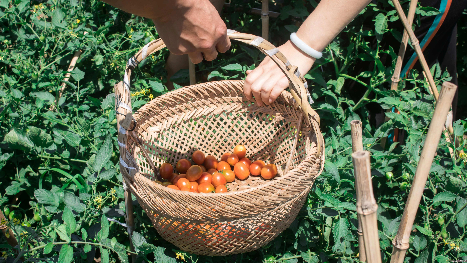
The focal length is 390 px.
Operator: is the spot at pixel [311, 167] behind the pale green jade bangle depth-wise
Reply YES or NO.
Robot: NO.
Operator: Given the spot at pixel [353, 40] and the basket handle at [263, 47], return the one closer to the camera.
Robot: basket handle at [263, 47]
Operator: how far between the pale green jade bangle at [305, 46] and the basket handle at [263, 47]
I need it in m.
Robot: 0.122
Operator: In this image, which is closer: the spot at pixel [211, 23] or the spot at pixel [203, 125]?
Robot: spot at pixel [211, 23]
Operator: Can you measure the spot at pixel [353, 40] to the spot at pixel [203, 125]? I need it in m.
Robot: 0.435
